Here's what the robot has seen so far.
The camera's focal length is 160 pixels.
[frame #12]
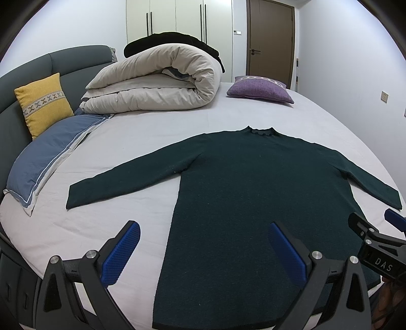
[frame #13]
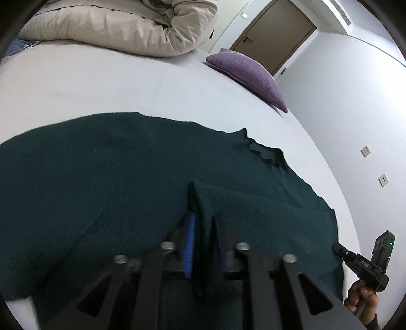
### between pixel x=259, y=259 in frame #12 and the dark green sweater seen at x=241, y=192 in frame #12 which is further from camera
My answer is the dark green sweater seen at x=241, y=192 in frame #12.

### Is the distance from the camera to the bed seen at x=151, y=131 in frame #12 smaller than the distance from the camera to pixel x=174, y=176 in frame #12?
no

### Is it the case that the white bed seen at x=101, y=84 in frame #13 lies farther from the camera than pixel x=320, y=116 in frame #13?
no

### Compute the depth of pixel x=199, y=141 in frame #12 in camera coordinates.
It's roughly 456 mm from the lens.

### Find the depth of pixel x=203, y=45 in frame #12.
772 mm, roughly.

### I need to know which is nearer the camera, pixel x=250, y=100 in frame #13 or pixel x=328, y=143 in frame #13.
Pixel x=250, y=100 in frame #13 is in front.

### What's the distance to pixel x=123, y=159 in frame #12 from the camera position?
I'd say 403 mm.

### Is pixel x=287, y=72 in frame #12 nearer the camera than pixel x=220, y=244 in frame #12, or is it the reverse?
That would be pixel x=220, y=244 in frame #12.

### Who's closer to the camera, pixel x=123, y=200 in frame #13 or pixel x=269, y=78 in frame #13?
Pixel x=123, y=200 in frame #13 is in front.

